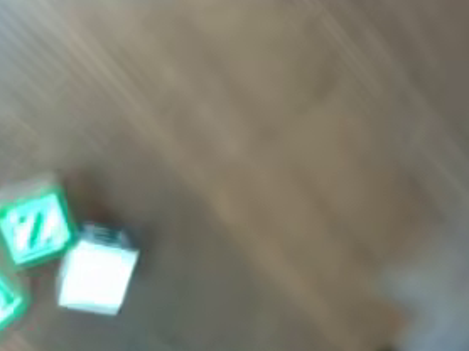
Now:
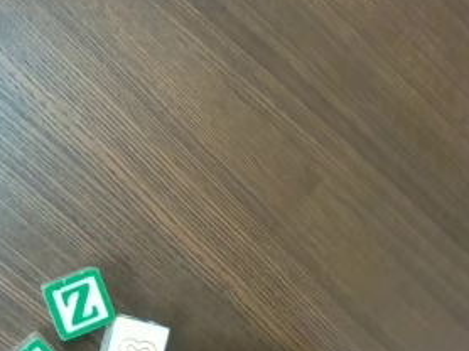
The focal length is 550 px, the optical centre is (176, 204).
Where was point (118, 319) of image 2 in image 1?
[80, 245]
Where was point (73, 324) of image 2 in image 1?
[26, 252]
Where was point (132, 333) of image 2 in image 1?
[91, 266]
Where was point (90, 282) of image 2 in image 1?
[49, 203]
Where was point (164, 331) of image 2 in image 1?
[131, 258]
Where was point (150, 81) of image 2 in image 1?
out of view
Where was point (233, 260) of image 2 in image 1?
[220, 172]
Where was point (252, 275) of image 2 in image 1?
[239, 190]
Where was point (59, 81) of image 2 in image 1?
out of view
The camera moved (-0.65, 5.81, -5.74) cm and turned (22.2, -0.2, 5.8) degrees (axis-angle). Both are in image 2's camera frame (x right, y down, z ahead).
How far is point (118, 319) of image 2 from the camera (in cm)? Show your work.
Same point in image 1: (80, 245)
Lens distortion: small
Corrected for the turn = (80, 245) rotated by (-22.2, 0.2, -5.8) degrees = (88, 489)
Disparity in y = 489 - 319 = 170 px
Pixels from centre = 489 - 204 = 285 px
Depth = (focal length × move down - pixels from centre × move ahead) / disparity = (550 × 5.81 - 285 × (-5.74)) / 170 = (3195.5 - (-1635.9)) / 170 = 4831.4 / 170 = 28.4 cm
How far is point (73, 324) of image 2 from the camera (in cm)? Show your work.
Same point in image 1: (26, 252)
Lens distortion: small
Corrected for the turn = (26, 252) rotated by (-22.2, 0.2, -5.8) degrees = (27, 504)
Disparity in y = 504 - 324 = 180 px
Pixels from centre = 504 - 204 = 300 px
Depth = (focal length × move down - pixels from centre × move ahead) / disparity = (550 × 5.81 - 300 × (-5.74)) / 180 = (3195.5 - (-1722)) / 180 = 4917.5 / 180 = 27.3 cm
